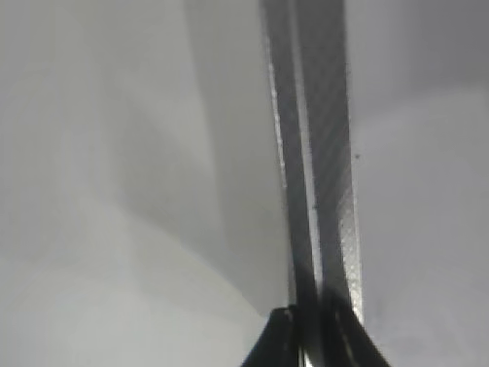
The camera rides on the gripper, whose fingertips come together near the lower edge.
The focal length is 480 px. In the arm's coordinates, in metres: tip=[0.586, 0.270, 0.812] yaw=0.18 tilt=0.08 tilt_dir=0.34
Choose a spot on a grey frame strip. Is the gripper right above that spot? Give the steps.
Grey frame strip: pixel (324, 195)
Spot straight below the gripper: (308, 312)
Offset right in the picture ≈ 0.004 m
Offset up in the picture ≈ 0.037 m
Picture right, in the arm's axes = (cos(yaw), sin(yaw)) = (cos(0.18), sin(0.18)) = (0.984, 0.179)
Picture up, in the arm's axes = (-sin(yaw), cos(yaw)) = (-0.179, 0.984)
Move = offset right × picture right + offset up × picture up = 0.004 × (0.984, 0.179) + 0.037 × (-0.179, 0.984) = (-0.003, 0.037) m
Target = tip + move = (0.586, 0.270) + (-0.003, 0.037) = (0.583, 0.307) m
Distance to move = √((-0.003)² + 0.037²) = 0.037 m
Lined up (within 0.02 m)? 0.037 ≥ 0.02, so no
